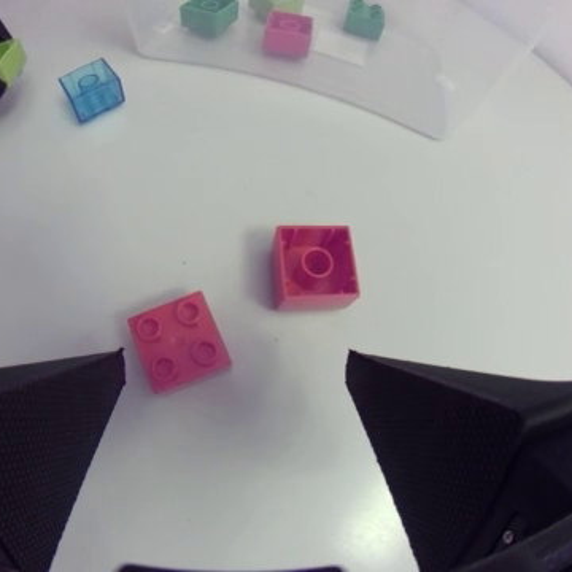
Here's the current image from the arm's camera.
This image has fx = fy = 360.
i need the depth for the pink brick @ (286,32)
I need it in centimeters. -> 17.3 centimeters
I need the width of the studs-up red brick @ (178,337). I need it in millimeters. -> 32 millimeters
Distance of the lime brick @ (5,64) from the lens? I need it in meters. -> 0.153 meters
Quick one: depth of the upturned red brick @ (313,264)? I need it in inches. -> 5.9 inches
